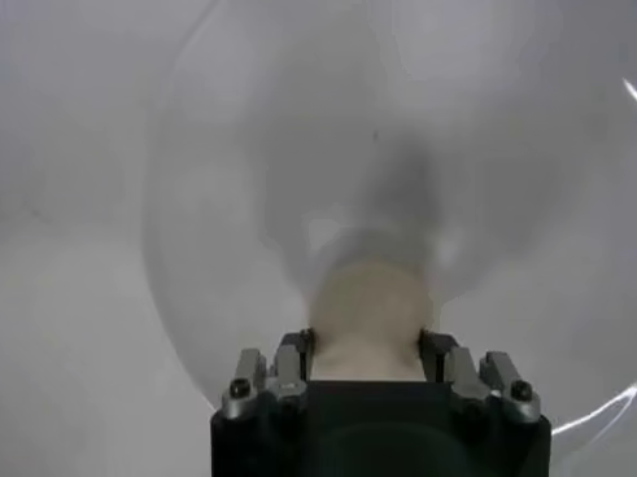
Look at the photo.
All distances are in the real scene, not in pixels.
Distance (pixel <0, 376>, pixel <161, 226>) ... 15 cm
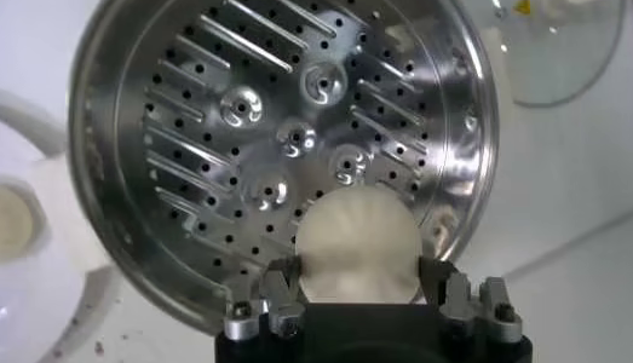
Distance (pixel <529, 142>, pixel <519, 223>) ... 12 cm
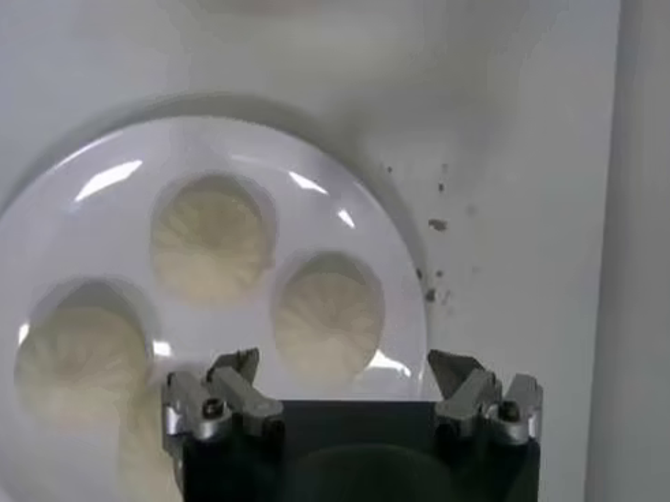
Distance (pixel <128, 161>, pixel <390, 476>) ... 26 cm
